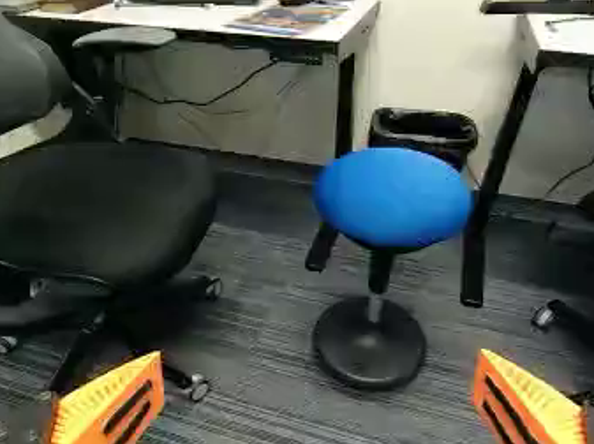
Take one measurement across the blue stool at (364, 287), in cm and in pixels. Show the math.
Actual span ≈ 59.6 cm
Endpoints: (336, 378), (408, 149)
Span in the image = √((408 − 336)² + (378 − 149)²) = 240 px
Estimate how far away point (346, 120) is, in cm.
147.9
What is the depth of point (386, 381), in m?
1.072
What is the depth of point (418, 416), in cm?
108.4
